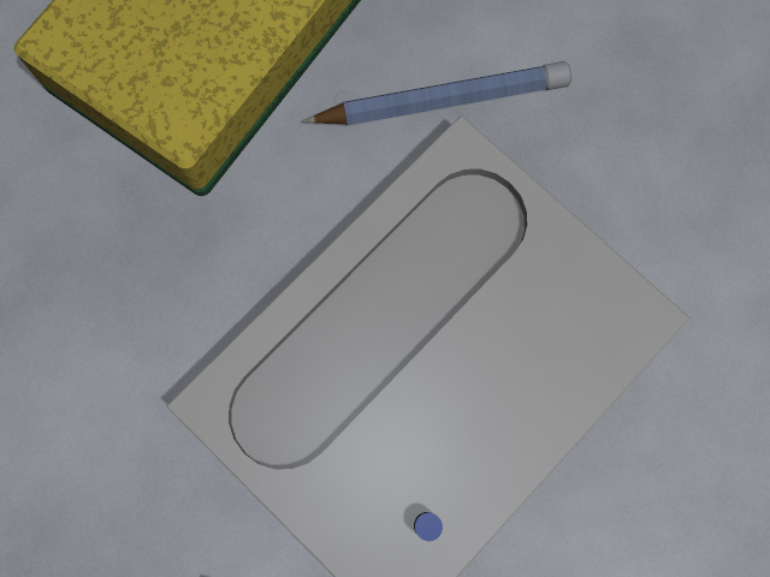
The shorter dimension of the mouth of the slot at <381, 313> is 3 centimetres.
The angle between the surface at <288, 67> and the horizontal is 89°.
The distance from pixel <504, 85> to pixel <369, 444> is 12 centimetres.
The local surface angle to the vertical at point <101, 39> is 90°.
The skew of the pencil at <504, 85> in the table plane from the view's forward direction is 76°.
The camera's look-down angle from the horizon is 77°.
